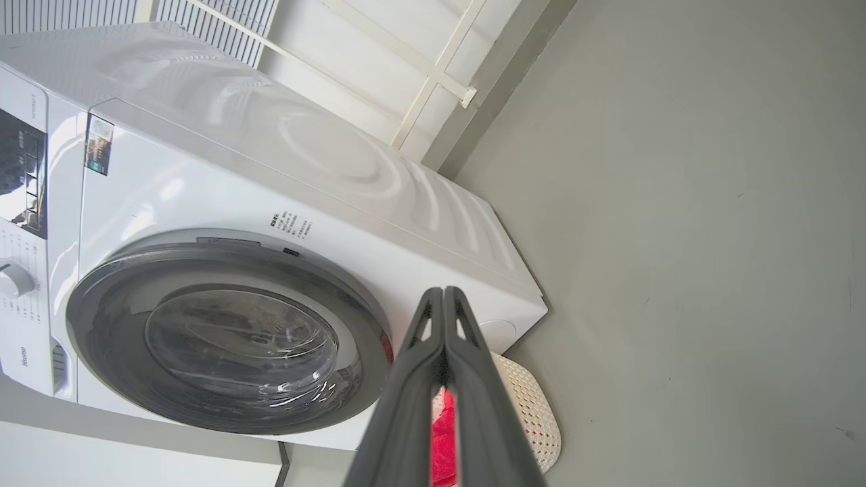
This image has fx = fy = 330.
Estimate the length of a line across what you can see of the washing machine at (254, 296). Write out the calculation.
True span ≈ 66.8 cm
Edges: (234, 433), (286, 88)
Span in the image = sqrt((286 - 234)^2 + (433 - 88)^2) = 349 px
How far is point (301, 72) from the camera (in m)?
1.139
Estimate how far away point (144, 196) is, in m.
0.374
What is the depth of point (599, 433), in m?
0.446
